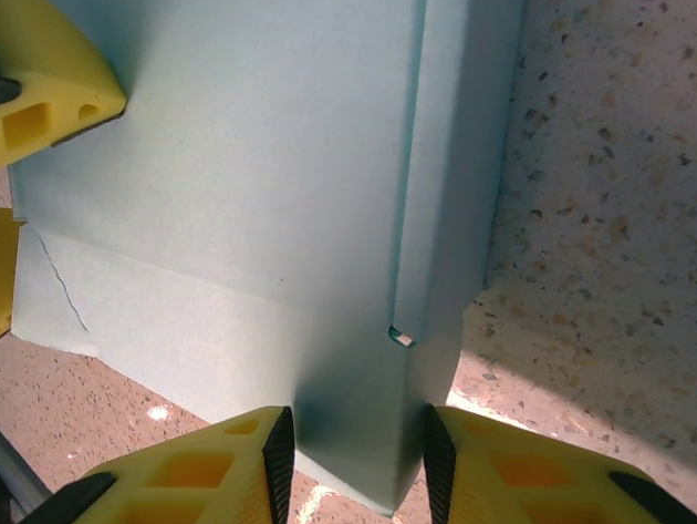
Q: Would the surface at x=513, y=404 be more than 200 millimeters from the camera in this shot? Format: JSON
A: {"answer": false}
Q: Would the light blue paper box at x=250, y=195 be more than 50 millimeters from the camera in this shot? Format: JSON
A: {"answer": true}
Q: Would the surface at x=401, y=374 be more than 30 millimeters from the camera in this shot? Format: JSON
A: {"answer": true}
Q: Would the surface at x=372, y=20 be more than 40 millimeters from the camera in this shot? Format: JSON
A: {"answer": true}
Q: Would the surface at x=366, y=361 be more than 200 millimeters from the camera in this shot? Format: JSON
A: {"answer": false}
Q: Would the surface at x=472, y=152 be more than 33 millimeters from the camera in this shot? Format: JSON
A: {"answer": true}
